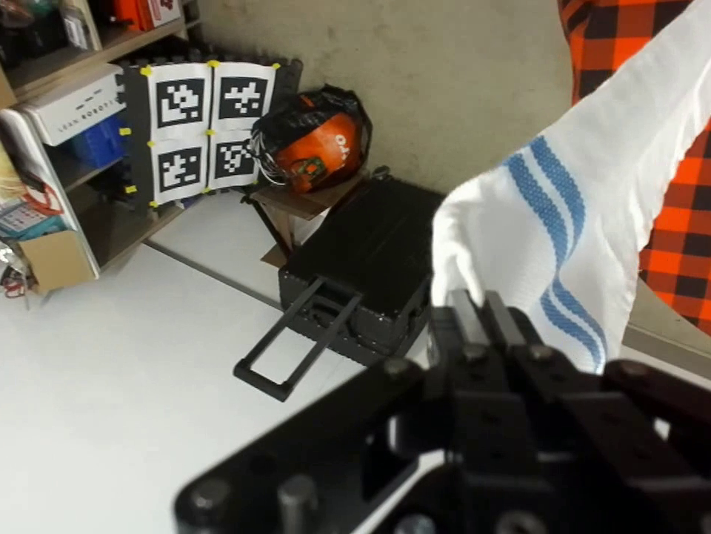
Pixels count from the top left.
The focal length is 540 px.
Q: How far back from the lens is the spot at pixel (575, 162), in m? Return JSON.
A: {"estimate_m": 0.18}
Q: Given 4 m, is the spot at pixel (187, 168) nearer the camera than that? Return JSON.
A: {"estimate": true}
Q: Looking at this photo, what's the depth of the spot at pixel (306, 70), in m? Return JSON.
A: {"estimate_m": 1.99}
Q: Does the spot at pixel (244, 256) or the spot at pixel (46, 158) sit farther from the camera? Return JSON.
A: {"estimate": "spot at pixel (244, 256)"}
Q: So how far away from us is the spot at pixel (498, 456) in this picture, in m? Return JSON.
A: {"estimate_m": 0.09}
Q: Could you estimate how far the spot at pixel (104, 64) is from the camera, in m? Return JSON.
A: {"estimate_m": 1.82}
